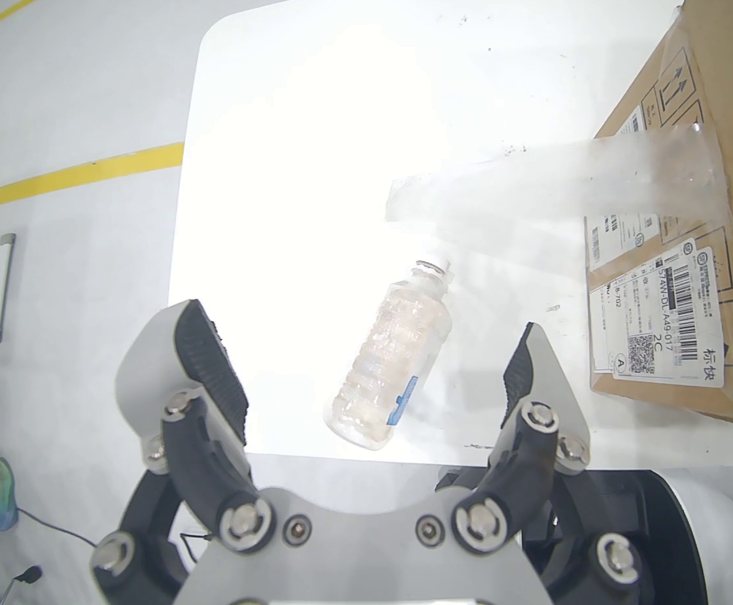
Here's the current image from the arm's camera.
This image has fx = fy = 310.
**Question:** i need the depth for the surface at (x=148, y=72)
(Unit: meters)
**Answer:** About 1.271 m

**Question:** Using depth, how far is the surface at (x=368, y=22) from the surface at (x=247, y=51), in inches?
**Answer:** About 6.7 in

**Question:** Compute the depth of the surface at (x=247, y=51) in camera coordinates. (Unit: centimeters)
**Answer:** About 42.0 cm

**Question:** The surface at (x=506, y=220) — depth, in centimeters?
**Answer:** About 32.1 cm

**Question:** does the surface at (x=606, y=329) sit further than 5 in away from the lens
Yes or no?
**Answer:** Yes

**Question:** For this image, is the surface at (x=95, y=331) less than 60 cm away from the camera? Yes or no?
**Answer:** No

